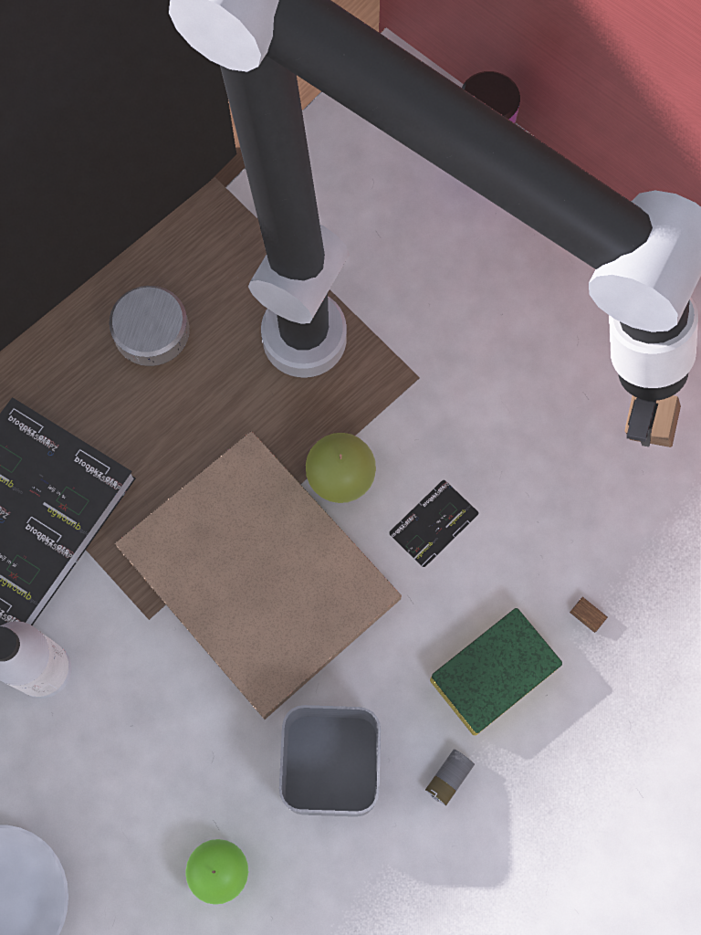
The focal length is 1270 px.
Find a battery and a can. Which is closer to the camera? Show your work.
Battery: at (449, 777), depth ≈ 126.2 cm
Can: at (149, 325), depth ≈ 139.0 cm
Comparison: 126.2 < 139.0
Closer: battery
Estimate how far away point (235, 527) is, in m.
1.337
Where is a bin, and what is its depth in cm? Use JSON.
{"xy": [329, 761], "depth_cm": 128.8}
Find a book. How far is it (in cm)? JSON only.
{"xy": [47, 507], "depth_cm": 133.8}
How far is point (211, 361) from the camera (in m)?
1.416
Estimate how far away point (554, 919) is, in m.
1.248
